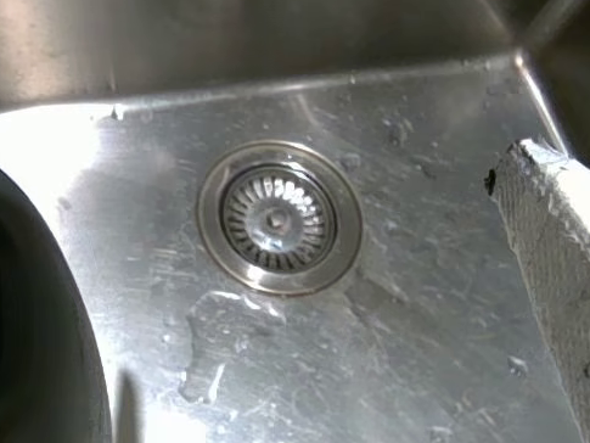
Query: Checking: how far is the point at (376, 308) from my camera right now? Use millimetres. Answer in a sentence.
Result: The distance between the lens and the point at (376, 308) is 570 millimetres.
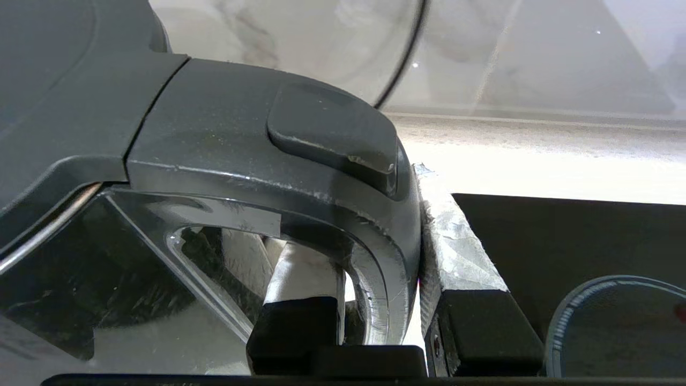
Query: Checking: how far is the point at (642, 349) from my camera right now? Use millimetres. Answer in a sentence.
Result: The distance between the lens and the point at (642, 349) is 288 millimetres.
